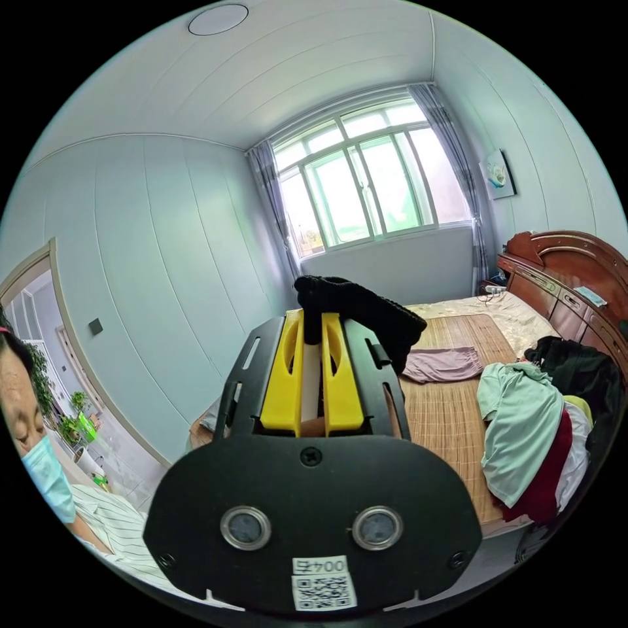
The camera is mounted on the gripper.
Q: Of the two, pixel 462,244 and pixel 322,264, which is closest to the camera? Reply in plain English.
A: Depth-wise, of pixel 462,244 and pixel 322,264, the nearer is pixel 462,244.
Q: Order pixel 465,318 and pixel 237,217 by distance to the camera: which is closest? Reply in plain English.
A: Between pixel 465,318 and pixel 237,217, the one that comes first in depth is pixel 465,318.
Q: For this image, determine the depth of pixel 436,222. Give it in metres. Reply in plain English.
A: The depth of pixel 436,222 is 2.06 meters.
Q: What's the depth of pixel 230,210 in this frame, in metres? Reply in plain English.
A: From the lens, pixel 230,210 is about 2.23 meters away.
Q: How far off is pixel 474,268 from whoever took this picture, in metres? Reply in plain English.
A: As far as I can tell, pixel 474,268 is 1.96 meters from the camera.
